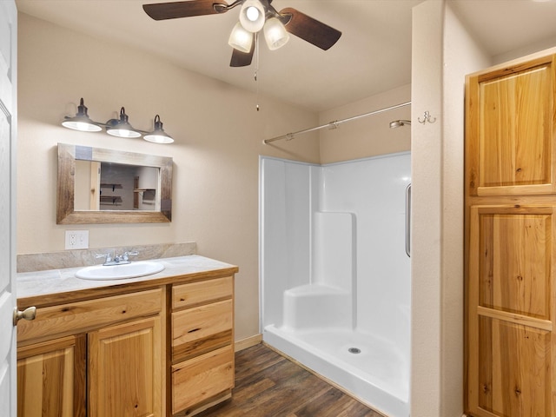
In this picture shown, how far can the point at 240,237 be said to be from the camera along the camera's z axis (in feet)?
8.59

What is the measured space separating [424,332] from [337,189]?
1.89 metres

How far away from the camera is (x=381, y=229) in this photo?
2748 mm

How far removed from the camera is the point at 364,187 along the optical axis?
9.48ft

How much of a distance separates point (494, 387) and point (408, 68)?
2.18 meters

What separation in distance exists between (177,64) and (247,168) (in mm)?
996

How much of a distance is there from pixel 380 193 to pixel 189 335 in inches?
81.3

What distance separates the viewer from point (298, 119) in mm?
3123

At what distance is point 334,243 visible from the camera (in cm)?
308

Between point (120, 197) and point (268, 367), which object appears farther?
point (268, 367)

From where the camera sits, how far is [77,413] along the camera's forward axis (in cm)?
133

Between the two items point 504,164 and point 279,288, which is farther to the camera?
point 279,288

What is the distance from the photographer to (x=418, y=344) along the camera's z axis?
1478 mm

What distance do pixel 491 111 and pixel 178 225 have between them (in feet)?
7.03

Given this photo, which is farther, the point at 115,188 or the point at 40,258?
the point at 115,188

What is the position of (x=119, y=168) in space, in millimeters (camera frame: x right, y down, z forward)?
(-1099, -280, 1979)

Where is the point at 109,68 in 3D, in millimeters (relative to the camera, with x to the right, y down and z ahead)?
(-1136, -943, 1920)

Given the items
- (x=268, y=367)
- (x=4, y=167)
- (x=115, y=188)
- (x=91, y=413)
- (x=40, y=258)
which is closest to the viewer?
(x=4, y=167)

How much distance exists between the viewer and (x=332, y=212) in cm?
316

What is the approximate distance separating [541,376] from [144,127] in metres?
2.72

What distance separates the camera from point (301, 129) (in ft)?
10.4

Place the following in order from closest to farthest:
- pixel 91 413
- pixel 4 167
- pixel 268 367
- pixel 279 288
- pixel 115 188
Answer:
1. pixel 4 167
2. pixel 91 413
3. pixel 115 188
4. pixel 268 367
5. pixel 279 288

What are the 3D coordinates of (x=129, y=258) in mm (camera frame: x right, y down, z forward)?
(-1023, 343, 1961)
